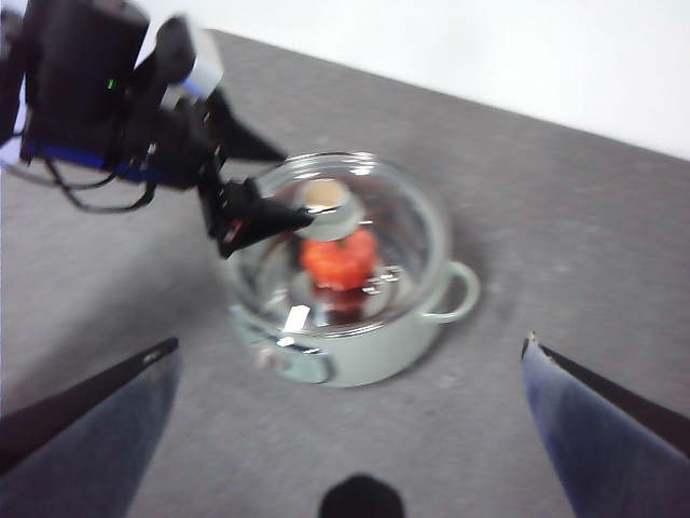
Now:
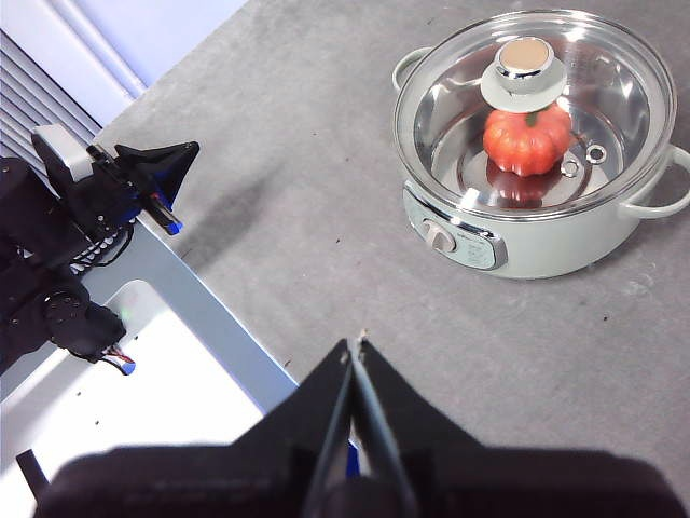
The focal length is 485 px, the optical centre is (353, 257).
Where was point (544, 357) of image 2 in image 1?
[383, 461]
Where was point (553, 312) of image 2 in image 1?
[386, 414]
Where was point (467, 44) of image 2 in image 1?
[274, 181]
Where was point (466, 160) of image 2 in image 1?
[291, 279]
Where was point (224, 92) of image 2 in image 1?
[32, 224]
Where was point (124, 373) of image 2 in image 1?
out of view
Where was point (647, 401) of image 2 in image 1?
[474, 487]
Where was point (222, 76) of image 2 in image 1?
[30, 207]
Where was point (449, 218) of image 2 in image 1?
[278, 340]
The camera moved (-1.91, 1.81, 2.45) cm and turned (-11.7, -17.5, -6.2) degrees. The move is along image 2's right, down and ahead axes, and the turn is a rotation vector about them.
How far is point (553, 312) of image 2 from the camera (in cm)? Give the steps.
Match in image 1: (386, 414)
Lens distortion: small
With the camera's turn undone = (386, 414) rotated by (11.7, 17.5, 6.2) degrees = (525, 327)
Shift in x = 525 − 553 = -28 px
Pixels from centre = 525 − 353 = 172 px
Depth = (focal length × move right − pixels from centre × move ahead) / shift = (485 × (-1.91) − 172 × 2.45) / (-28) = (-926.35 − 421.4) / (-28) = -1347.75 / (-28) = 48.1 cm
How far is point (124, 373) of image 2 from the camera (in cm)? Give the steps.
Match in image 1: out of view, so can't triangulate
Depth by eye ≈ 57.8 cm
